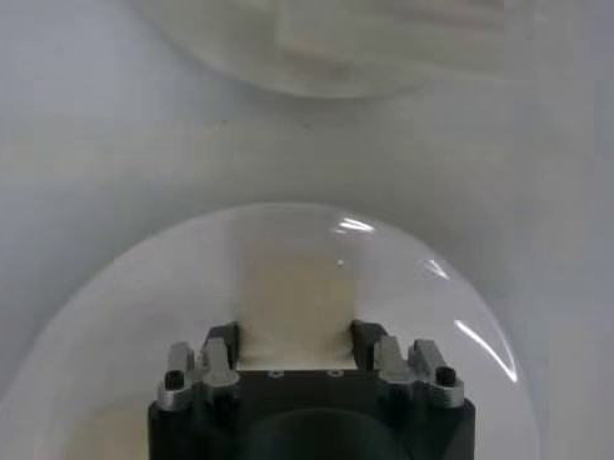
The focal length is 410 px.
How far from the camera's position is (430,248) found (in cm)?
27.9

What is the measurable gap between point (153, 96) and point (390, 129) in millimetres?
152

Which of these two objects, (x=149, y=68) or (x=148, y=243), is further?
(x=149, y=68)

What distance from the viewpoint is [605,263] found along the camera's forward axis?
0.312 m

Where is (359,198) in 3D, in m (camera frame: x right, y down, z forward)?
(0.033, -0.020, 0.269)

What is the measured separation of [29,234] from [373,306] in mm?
205

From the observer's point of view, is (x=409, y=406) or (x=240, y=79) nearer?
(x=409, y=406)

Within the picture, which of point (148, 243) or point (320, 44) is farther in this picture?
point (320, 44)

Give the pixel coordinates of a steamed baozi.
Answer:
(296, 300)

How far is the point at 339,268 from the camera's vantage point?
9.78 inches

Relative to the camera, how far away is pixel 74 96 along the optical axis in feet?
0.758

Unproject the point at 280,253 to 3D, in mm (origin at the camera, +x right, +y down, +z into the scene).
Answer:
(-16, 14, 245)

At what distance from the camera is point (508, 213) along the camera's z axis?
0.295 meters

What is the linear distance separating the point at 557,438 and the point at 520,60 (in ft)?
0.873

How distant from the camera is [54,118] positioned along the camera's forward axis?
0.228 metres

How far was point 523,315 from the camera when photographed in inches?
11.53

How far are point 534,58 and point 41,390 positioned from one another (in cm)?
38.0

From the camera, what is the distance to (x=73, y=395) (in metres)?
0.209
